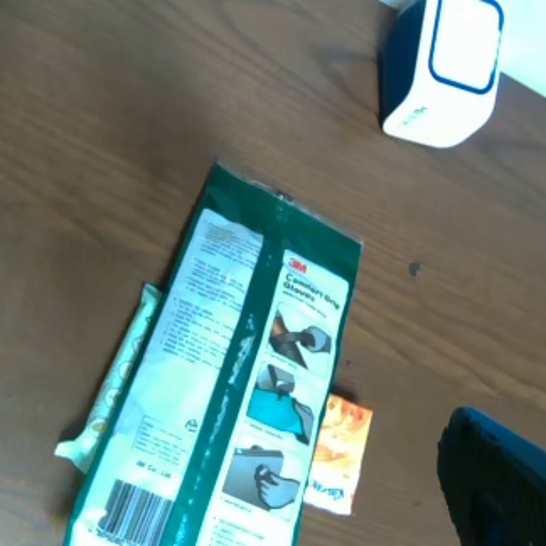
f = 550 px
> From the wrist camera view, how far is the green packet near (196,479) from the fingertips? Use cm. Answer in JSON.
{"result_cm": 25.2}
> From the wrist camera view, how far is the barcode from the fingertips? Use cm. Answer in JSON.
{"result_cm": 24.6}
